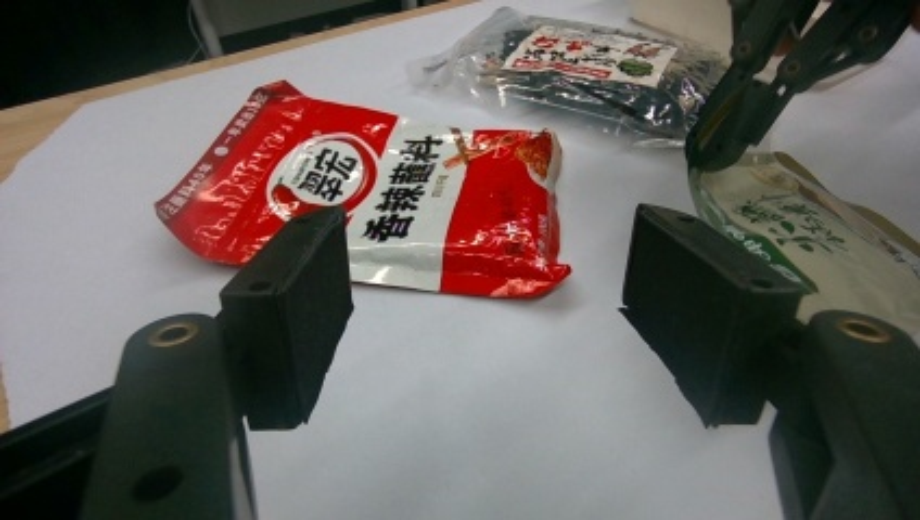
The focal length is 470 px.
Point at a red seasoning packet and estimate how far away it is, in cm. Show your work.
Location: (441, 189)
Opposite edges: (195, 164), (556, 216)
Apparent size = sqrt((556 - 195)^2 + (216 - 164)^2) = 365 px
Physical size ≈ 21.4 cm
Distance = focal length * physical size / apparent size = 470 * 21.4 / 365 = 27.6 cm
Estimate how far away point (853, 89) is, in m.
0.39
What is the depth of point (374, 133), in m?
0.33
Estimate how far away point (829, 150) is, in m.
0.33
